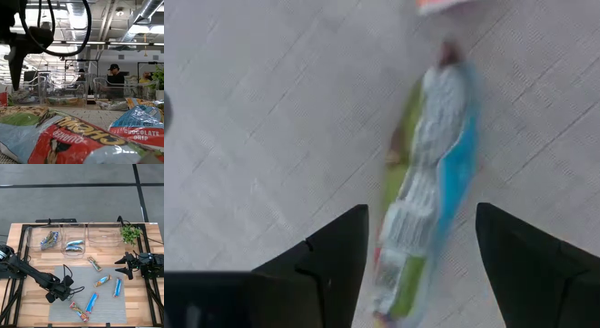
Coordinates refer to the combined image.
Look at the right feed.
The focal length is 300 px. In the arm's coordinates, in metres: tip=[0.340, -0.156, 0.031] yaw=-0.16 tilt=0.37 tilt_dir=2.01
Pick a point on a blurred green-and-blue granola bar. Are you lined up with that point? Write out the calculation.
Blurred green-and-blue granola bar: pixel (425, 197)
Going straight down, the gripper lands at: (430, 208)
Error right in the picture ≈ -0.003 m
Error up in the picture ≈ 0.005 m
Picture right, in the arm's axes = (cos(yaw), sin(yaw)) = (cos(-0.16), sin(-0.16)) = (0.987, -0.159)
Picture up, in the arm's axes = (-sin(yaw), cos(yaw)) = (0.159, 0.987)
Move = error right × picture right + error up × picture up = -0.003 × (0.987, -0.159) + 0.005 × (0.159, 0.987) = (-0.002, 0.005) m
Target = tip + move = (0.340, -0.156) + (-0.002, 0.005) = (0.338, -0.151) m
Length of the move = √((-0.002)² + 0.005²) = 0.005 m
Lined up (within 0.02 m)? 0.005 < 0.02, so yes
